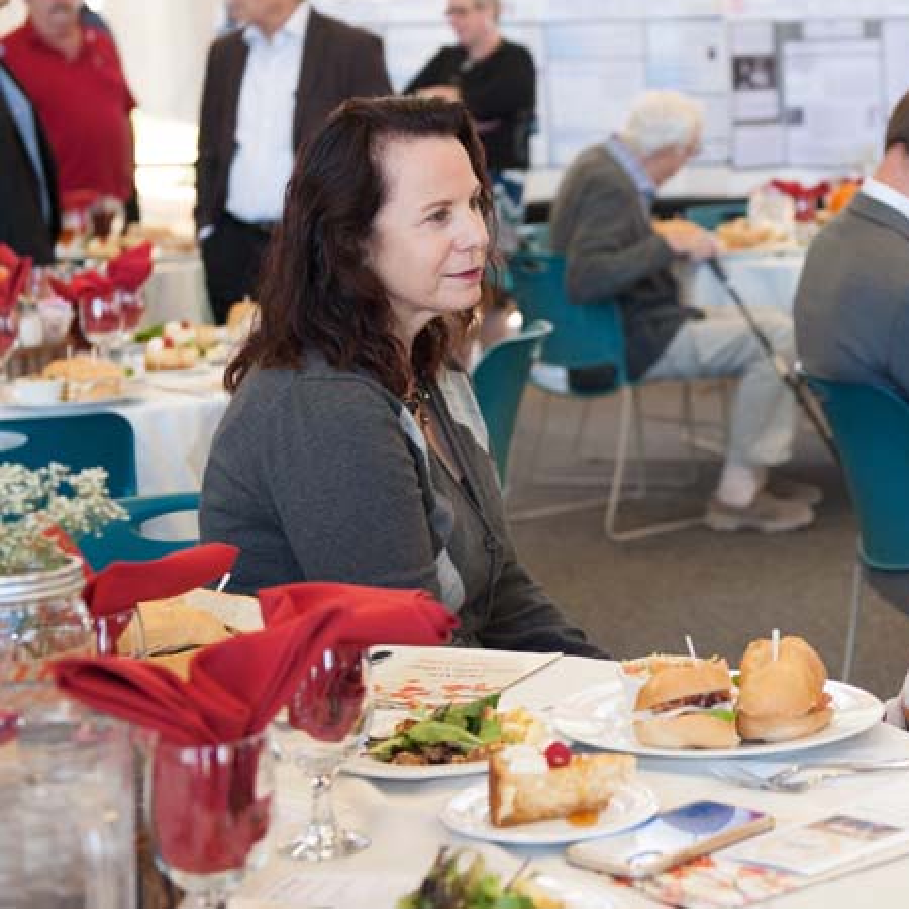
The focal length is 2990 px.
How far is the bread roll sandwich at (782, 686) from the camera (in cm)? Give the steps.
Edges: (777, 631), (777, 742)
Real size ~ 8.0 cm
Size in the image = 742 - 631 = 111 px
Depth = focal length * real size / size in the image = 2990 * 8.0 / 111 = 215.5 cm
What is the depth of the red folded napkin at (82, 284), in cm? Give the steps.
Edges: (54, 292), (111, 280)
Real size ~ 9.3 cm
Size in the image = sqrt((111 - 54)**2 + (292 - 280)**2) = 58 px
Depth = focal length * real size / size in the image = 2990 * 9.3 / 58 = 479.4 cm
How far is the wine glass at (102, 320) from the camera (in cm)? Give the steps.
Edges: (102, 294), (102, 357)
Real size ~ 9.9 cm
Size in the image = 357 - 294 = 63 px
Depth = focal length * real size / size in the image = 2990 * 9.9 / 63 = 469.9 cm
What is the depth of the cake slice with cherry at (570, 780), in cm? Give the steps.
Edges: (487, 790), (634, 770)
Real size ~ 9.9 cm
Size in the image = sqrt((634 - 487)**2 + (790 - 770)**2) = 148 px
Depth = focal length * real size / size in the image = 2990 * 9.9 / 148 = 200.0 cm
